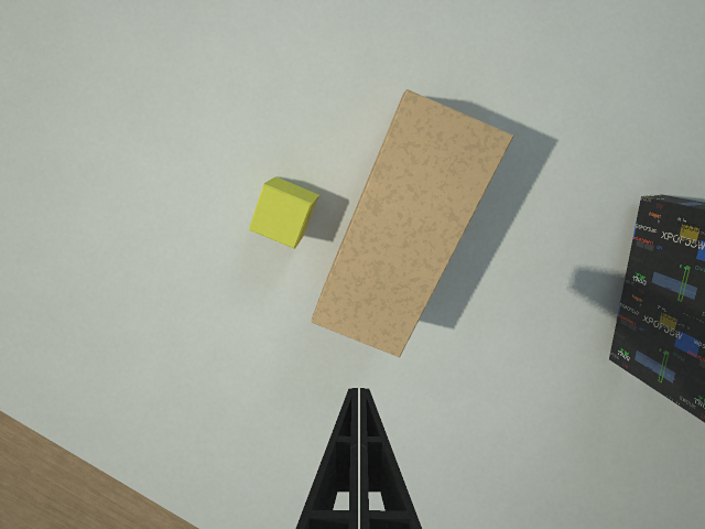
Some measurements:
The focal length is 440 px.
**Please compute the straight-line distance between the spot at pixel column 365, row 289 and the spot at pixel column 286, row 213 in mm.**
Roughly 70 mm.

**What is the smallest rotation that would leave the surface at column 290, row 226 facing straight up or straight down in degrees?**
Roughly 0°.

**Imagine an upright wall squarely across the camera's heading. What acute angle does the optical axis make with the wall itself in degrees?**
Roughly 20°.

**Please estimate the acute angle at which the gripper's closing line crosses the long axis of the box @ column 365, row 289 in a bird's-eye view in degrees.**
Roughly 68°.

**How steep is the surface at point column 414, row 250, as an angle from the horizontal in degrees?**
Roughly 0°.

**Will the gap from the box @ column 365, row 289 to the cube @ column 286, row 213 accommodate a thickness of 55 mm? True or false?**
False.

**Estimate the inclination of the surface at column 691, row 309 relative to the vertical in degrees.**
Roughly 18°.

